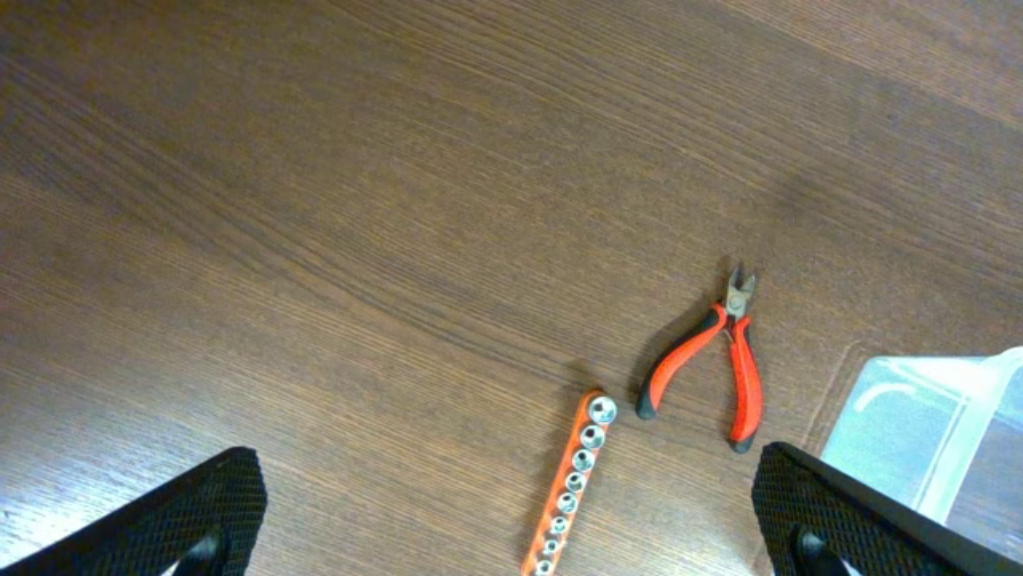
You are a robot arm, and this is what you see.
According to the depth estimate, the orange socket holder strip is 31.0 centimeters from the camera.
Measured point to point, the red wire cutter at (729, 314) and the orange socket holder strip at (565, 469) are 13.7 centimeters apart.
